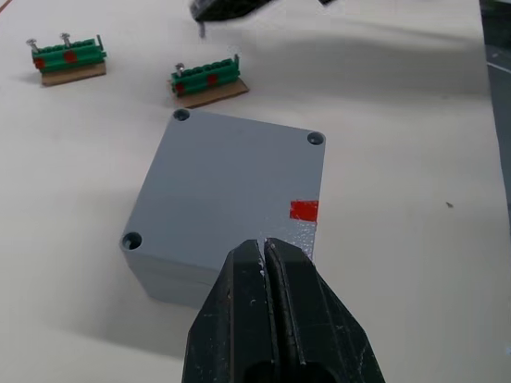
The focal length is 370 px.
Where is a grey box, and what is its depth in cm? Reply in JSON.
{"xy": [225, 178], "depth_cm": 14.7}
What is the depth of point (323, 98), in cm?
25.2
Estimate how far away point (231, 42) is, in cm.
27.8
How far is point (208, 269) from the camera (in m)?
0.13
